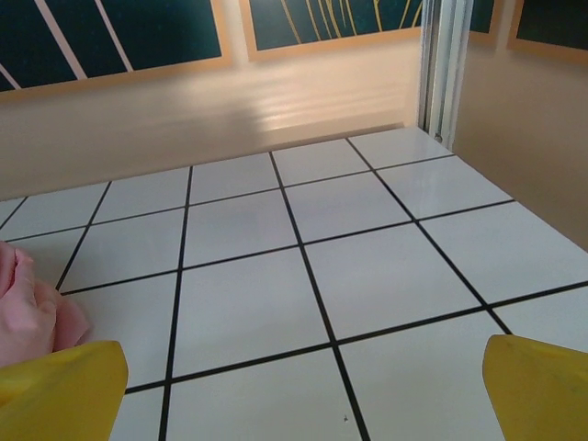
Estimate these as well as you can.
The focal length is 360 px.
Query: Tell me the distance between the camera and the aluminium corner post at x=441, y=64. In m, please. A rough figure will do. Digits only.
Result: 0.46
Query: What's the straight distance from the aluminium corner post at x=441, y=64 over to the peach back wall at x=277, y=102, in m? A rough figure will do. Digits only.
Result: 0.21
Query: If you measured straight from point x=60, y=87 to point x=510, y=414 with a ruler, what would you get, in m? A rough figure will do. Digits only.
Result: 0.51
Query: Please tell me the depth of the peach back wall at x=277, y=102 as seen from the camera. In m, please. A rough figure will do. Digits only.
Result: 0.47
